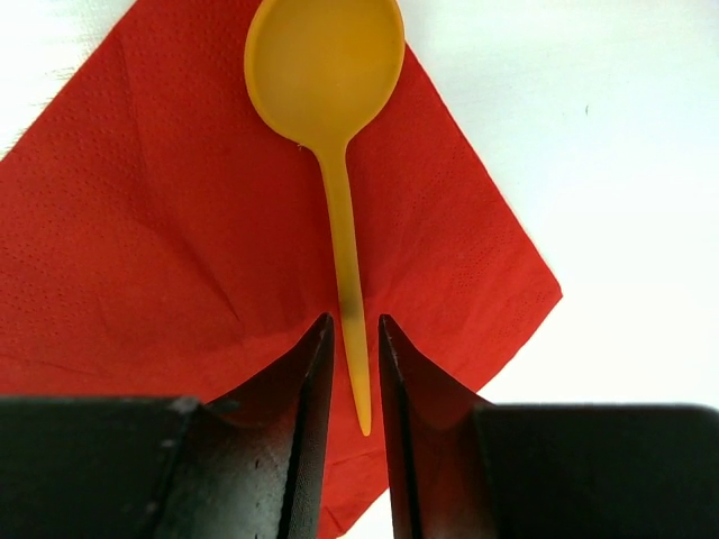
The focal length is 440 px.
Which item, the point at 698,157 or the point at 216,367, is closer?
the point at 216,367

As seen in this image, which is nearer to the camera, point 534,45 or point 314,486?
point 314,486

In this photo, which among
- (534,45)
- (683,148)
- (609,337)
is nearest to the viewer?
(534,45)

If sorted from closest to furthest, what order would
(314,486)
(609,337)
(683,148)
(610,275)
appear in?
1. (314,486)
2. (683,148)
3. (610,275)
4. (609,337)

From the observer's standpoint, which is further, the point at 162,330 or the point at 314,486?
the point at 162,330

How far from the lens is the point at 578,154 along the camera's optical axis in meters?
0.177

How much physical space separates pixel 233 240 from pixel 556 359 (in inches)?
7.68

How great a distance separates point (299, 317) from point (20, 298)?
80 mm

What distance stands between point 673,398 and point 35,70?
442 millimetres

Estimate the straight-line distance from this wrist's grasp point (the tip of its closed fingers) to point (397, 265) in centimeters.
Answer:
2.8

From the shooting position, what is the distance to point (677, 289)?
26.7cm

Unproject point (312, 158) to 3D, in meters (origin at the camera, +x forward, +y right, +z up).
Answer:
(0.130, -0.014, 0.033)

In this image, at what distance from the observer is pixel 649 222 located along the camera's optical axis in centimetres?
22.1

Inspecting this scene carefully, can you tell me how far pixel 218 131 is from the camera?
11.6 cm

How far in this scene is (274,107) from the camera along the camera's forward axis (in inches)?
4.45

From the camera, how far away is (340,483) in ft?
0.689

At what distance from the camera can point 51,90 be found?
0.323ft

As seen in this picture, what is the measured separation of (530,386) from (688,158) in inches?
5.48

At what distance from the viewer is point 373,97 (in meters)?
0.121

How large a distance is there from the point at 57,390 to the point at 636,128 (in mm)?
235

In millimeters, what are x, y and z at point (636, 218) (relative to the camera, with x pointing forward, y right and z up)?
(214, 135, 25)

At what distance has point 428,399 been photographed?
3.02 inches

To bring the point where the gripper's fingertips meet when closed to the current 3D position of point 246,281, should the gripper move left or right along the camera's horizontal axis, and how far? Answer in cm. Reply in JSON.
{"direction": "left", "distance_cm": 3.4}

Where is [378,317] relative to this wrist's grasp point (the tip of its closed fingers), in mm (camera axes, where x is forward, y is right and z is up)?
(21, 9, -1)

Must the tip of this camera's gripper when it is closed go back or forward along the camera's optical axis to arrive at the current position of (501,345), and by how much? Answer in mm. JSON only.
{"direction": "forward", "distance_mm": 63}

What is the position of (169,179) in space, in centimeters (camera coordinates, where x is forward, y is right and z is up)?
(11.7, -5.1, 2.4)
